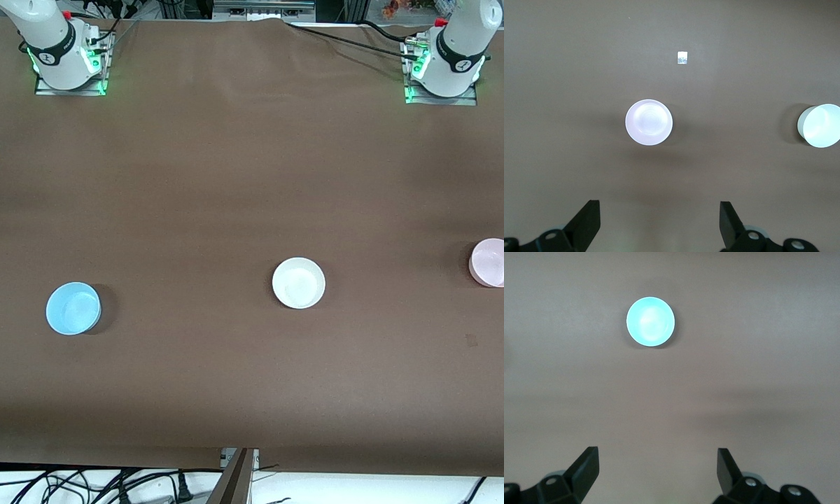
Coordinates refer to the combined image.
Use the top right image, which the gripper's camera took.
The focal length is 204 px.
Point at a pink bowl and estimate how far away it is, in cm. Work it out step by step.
Position in the image: (648, 121)
Opposite edges: (625, 122), (672, 122)
Apparent size = 672 − 625 = 47 px
Physical size ≈ 12.5 cm
Distance from the camera = focal length × physical size ÷ apparent size = 204 × 12.5 ÷ 47 = 54.3 cm
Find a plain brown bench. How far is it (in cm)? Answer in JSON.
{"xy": [567, 79], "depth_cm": 52.3}
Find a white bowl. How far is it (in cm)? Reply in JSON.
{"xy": [819, 126], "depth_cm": 57.9}
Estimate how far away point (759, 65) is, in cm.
53.2
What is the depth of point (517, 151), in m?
0.56
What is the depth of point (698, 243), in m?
0.66
